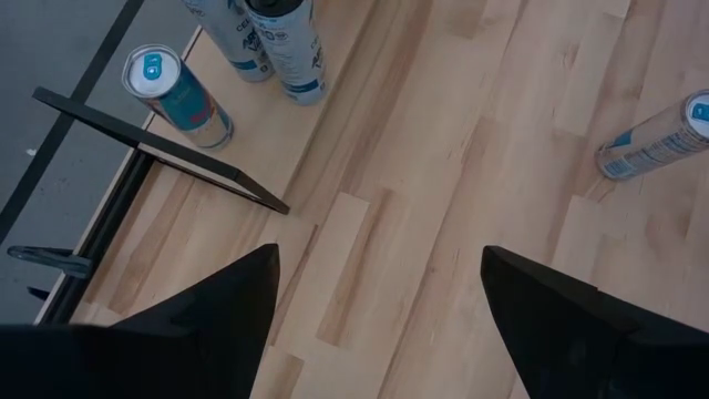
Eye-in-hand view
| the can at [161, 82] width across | 4.6 centimeters |
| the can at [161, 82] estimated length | 12.9 centimeters |
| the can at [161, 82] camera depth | 30.7 centimeters |
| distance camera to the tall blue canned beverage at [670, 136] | 33.4 centimeters |
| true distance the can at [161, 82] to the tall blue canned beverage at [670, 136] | 46.7 centimeters |
